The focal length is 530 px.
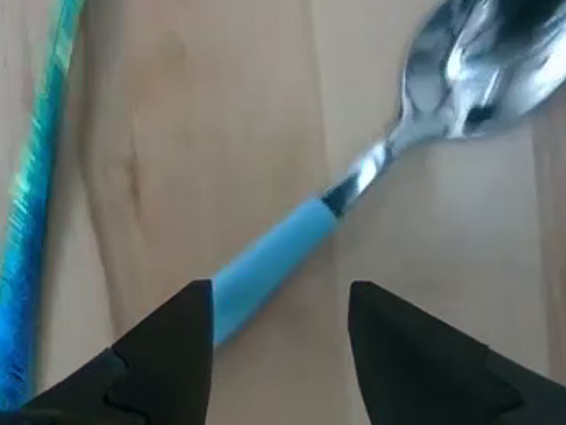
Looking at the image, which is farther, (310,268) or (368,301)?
(310,268)

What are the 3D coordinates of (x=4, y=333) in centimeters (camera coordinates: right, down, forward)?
(-6.6, 2.9, 11.9)

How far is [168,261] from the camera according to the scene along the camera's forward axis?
120 millimetres

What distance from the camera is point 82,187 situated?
0.12 m

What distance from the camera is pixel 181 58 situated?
0.12 meters

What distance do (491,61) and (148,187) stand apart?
77 mm

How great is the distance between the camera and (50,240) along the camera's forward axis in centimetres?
12.1

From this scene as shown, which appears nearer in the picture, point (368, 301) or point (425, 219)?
point (368, 301)

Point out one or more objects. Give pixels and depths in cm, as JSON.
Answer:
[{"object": "light blue handle", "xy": [273, 261], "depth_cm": 11.4}]

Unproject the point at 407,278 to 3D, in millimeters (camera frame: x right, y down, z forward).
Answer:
(27, 14, 118)

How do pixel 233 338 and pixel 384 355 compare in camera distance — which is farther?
pixel 233 338

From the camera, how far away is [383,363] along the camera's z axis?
88mm

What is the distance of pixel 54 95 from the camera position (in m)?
0.12

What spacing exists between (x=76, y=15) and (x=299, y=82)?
54mm

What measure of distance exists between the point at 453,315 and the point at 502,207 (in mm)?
25

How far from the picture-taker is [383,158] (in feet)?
0.38

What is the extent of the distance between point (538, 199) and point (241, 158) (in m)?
0.06

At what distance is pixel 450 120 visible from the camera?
0.376 feet
